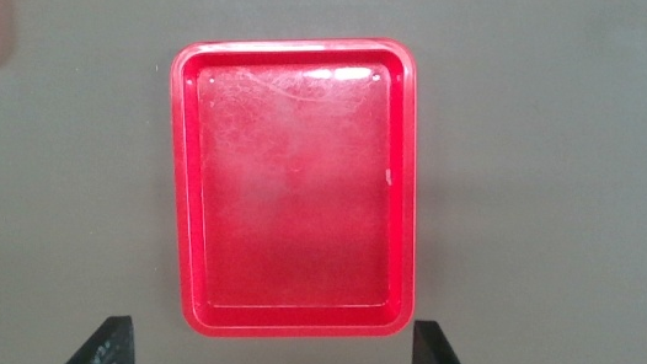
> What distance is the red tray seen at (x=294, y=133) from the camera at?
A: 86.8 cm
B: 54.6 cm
B
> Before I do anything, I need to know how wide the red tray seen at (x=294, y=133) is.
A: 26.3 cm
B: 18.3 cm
A
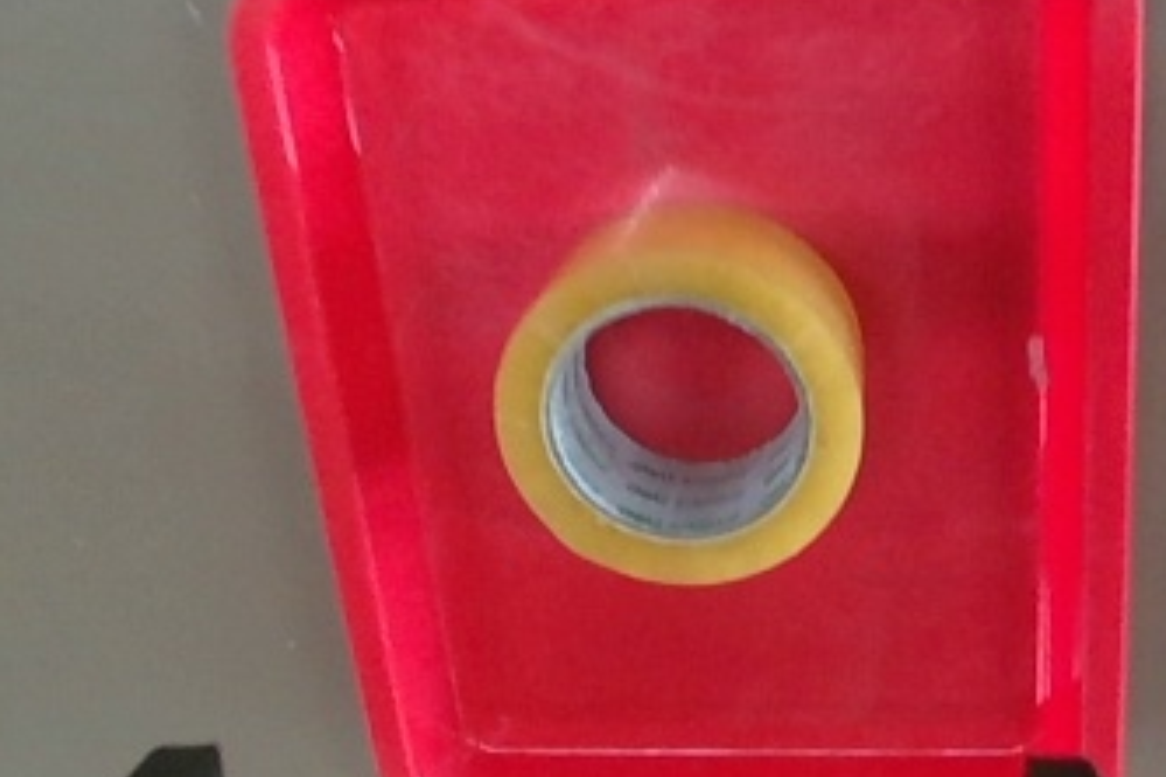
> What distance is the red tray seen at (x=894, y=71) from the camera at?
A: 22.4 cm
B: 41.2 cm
B
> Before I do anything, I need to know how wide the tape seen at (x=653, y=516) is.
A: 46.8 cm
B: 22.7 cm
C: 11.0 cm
C
